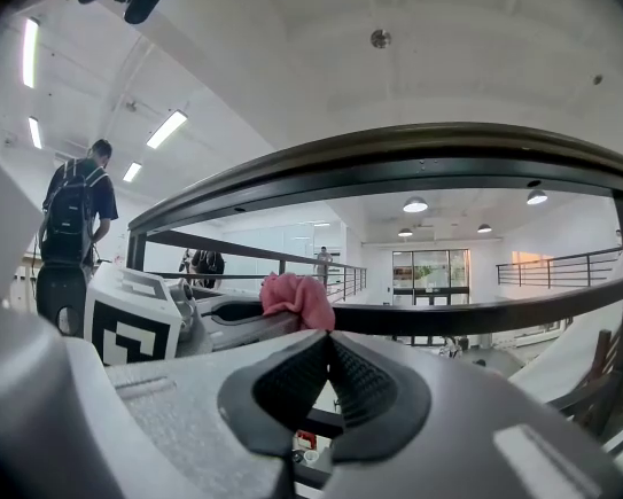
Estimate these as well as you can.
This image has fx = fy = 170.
Compared with the spot at pixel 421,163, is the spot at pixel 409,270 closer to the camera? (yes/no) No.
Does the spot at pixel 252,252 lie beyond 300 cm of the camera? (yes/no) No.
closer one? the spot at pixel 419,295 / the spot at pixel 252,172 The spot at pixel 252,172.
Tell which is farther away: the spot at pixel 301,317 or the spot at pixel 188,324. The spot at pixel 301,317.
What's the 3D distance the spot at pixel 252,252 to the spot at pixel 409,270, in cm? ~650 cm.
